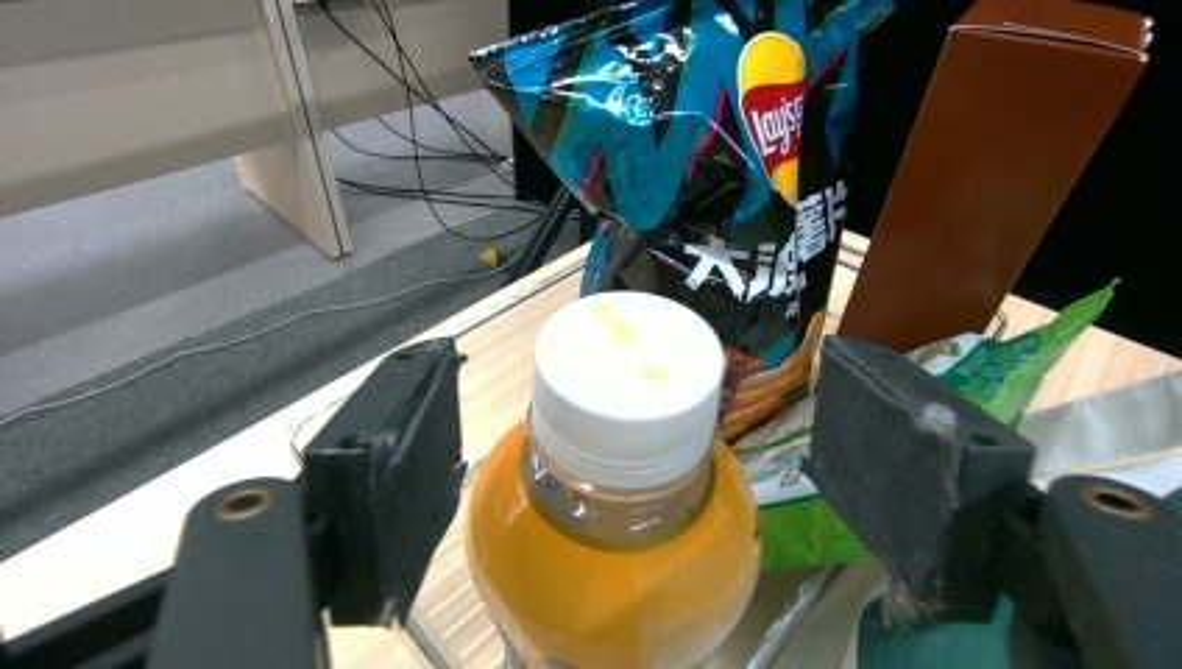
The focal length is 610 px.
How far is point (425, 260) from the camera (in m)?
1.605
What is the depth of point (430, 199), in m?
1.848
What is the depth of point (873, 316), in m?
0.249
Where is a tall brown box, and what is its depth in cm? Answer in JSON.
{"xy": [1041, 62], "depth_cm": 17.0}
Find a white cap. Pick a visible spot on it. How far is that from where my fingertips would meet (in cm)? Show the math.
Where the fingertips would meet: at (642, 375), depth ≈ 11.4 cm
White cap: at (625, 352), depth ≈ 7.8 cm
Forward = object depth - fingertip depth = 7.8 - 11.4 = -3.6 cm
Right of the fingertips ≈ -0.5 cm
Down from the fingertips ≈ -0.5 cm
Straight-line distance = sqrt(forward^2 + right^2 + down^2) = sqrt((-3.6)^2 + (-0.5)^2 + (-0.5)^2) = 3.7 cm
